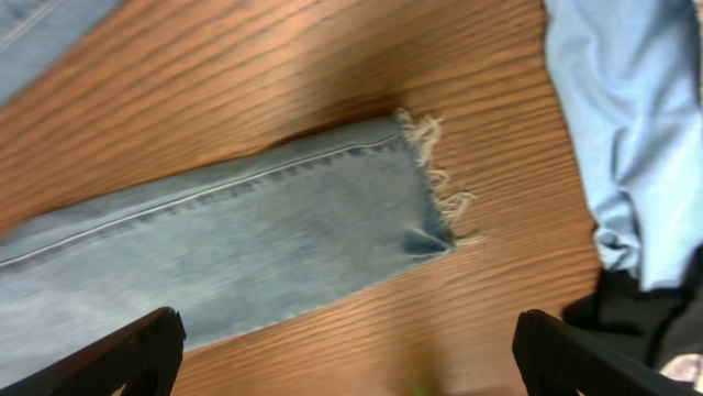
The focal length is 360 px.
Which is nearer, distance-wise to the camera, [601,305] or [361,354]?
[601,305]

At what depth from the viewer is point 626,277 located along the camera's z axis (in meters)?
0.27

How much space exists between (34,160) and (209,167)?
0.416 ft

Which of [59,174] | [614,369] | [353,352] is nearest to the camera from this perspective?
[614,369]

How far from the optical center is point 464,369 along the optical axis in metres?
0.35

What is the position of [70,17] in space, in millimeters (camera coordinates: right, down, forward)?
(-164, -106, 209)

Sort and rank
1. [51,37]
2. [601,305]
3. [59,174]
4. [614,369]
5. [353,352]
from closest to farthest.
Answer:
[614,369] → [51,37] → [59,174] → [601,305] → [353,352]

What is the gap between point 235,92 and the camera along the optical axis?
8.97 inches

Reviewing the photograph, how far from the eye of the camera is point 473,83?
0.22 metres

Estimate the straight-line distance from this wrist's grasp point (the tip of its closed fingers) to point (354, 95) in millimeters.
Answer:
165

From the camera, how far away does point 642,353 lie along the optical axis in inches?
11.82

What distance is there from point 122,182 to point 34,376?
23.6cm

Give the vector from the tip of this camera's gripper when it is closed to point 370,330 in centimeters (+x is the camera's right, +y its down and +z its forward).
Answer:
(2.1, 8.8, 23.2)

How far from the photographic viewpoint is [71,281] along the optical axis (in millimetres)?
306

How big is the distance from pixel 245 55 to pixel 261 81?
1.8cm

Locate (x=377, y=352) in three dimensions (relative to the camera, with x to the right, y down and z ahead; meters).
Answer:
(0.028, 0.149, 0.341)

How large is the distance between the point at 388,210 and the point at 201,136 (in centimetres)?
14.2

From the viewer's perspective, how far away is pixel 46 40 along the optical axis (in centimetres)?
21.5

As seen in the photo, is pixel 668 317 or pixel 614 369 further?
pixel 668 317

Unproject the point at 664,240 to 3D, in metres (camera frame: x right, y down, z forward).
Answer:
(0.220, 0.031, 0.246)

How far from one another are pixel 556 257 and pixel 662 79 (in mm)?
141

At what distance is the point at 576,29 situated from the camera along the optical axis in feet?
0.67

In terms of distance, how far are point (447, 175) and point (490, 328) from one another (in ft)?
0.53

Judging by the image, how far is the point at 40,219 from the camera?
27.8cm

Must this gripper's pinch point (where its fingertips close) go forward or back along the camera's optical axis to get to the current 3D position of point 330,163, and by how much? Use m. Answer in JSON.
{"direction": "forward", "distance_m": 0.155}

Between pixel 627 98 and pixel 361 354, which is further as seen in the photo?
pixel 361 354

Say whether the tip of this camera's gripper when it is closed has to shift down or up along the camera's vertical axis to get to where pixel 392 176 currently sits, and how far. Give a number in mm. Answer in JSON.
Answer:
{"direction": "up", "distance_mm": 49}
